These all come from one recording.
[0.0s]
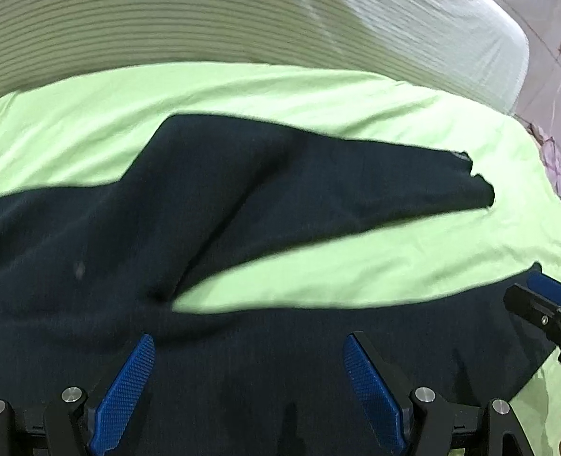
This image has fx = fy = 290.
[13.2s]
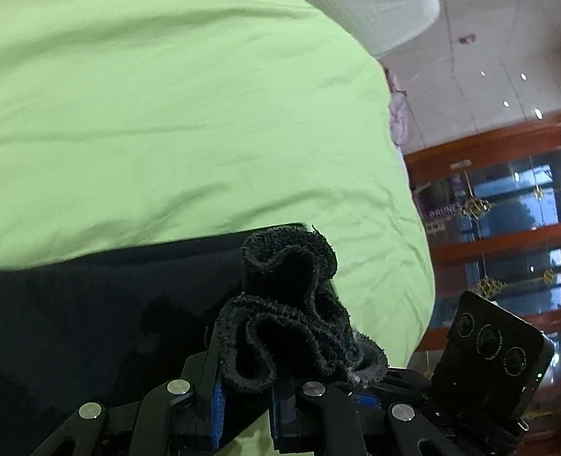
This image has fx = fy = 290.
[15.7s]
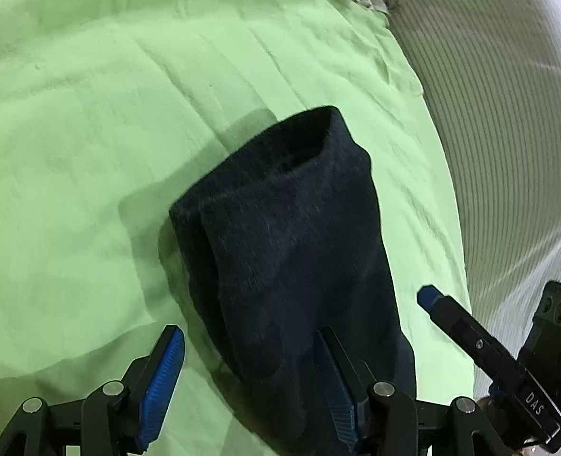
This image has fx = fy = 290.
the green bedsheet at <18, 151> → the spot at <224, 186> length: 0.091 m
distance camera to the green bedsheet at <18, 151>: 0.074 m
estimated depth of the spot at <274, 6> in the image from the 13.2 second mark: 0.324 m
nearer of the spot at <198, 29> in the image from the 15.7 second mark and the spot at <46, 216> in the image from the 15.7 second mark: The spot at <46, 216> in the image from the 15.7 second mark
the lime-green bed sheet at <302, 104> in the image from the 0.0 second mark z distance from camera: 0.369 m
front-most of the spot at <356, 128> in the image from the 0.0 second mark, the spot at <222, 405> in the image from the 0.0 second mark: The spot at <222, 405> in the image from the 0.0 second mark
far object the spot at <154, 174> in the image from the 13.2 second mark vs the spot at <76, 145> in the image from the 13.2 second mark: The spot at <154, 174> in the image from the 13.2 second mark
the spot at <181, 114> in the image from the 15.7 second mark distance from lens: 0.129 m
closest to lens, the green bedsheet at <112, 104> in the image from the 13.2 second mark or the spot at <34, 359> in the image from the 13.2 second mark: The spot at <34, 359> in the image from the 13.2 second mark
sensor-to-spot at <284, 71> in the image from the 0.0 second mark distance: 0.394 m
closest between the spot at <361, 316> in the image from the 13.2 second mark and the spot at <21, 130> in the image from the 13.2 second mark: The spot at <21, 130> in the image from the 13.2 second mark
